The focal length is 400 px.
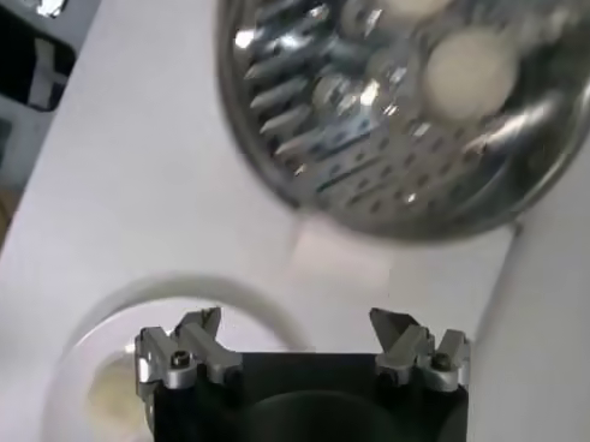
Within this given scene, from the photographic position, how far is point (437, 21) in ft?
1.185

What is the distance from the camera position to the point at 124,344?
0.452 metres

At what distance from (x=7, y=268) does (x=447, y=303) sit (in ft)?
1.764

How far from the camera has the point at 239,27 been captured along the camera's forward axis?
0.315 metres

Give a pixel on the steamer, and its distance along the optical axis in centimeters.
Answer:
(371, 156), 35.5 centimeters

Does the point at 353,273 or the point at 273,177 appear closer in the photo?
the point at 273,177

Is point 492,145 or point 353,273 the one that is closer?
point 492,145

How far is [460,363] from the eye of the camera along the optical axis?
15.8cm

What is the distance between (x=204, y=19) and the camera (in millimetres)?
470

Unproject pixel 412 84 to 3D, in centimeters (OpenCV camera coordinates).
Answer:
(10.4, -12.1, 35.8)

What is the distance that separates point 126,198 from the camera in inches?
18.07

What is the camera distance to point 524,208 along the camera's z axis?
29.9 centimetres

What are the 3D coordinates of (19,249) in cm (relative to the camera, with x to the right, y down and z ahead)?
(-31.5, 3.2, 43.9)

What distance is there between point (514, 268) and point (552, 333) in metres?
0.106

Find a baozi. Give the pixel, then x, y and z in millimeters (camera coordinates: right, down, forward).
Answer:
[470,70], at (151, -130, 349)

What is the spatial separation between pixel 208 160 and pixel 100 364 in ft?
0.881

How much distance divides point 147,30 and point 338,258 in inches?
14.00

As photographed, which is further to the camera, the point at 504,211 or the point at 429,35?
the point at 429,35

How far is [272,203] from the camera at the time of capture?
0.488m
